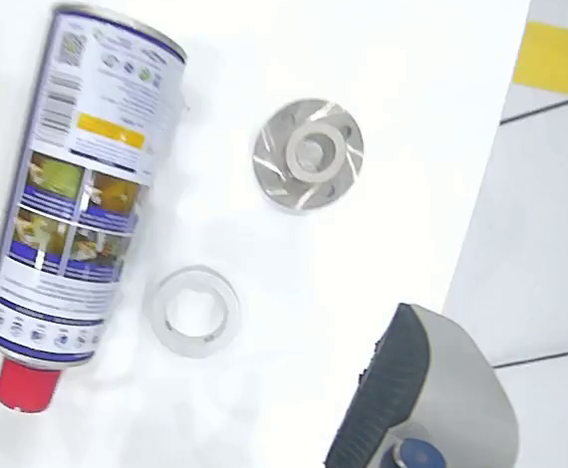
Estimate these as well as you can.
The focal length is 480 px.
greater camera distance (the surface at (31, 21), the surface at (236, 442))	the surface at (236, 442)
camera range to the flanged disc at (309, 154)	285 millimetres
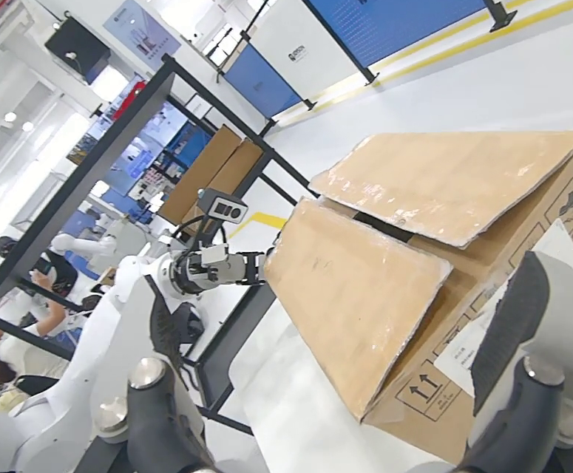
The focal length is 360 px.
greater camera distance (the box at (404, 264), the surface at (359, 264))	the surface at (359, 264)
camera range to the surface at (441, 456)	246 millimetres
